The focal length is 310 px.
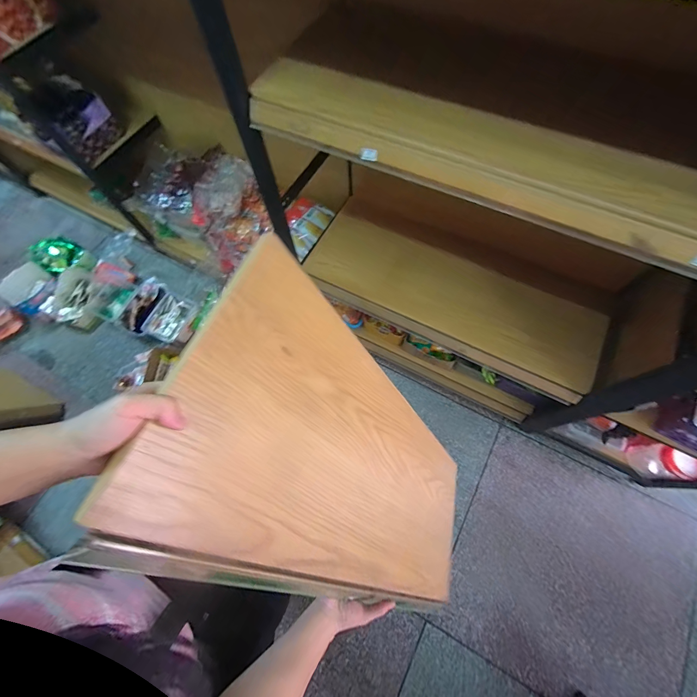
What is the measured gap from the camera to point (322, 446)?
44.5cm

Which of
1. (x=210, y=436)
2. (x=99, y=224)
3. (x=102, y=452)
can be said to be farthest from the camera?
(x=99, y=224)

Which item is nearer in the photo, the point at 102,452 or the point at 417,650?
the point at 102,452

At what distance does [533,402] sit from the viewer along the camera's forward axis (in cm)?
103.7

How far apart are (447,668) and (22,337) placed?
196.2 centimetres

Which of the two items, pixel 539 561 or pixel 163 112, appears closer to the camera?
pixel 539 561

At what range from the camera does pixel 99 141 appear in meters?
1.08

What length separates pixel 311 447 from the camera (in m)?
0.42

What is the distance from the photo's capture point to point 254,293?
365mm

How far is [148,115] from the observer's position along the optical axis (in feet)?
3.79

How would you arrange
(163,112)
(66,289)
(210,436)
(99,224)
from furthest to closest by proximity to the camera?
(99,224), (66,289), (163,112), (210,436)

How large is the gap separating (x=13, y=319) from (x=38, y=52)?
0.94 metres

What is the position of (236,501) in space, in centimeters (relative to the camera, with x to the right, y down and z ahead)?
(-11.7, 16.0, 32.6)

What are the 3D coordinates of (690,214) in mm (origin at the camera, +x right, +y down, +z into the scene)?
(456, -178, 417)

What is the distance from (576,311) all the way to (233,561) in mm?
872

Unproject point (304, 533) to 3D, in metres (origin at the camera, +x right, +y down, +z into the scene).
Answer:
(-0.057, 0.243, 0.410)

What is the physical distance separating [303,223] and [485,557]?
50.84 inches

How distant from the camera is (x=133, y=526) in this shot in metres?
0.25

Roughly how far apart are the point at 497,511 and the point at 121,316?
5.297ft

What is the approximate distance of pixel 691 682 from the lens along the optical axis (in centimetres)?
91.4

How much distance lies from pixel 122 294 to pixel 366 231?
109.6cm

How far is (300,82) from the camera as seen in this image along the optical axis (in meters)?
0.51

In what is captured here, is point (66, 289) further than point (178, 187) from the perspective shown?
Yes
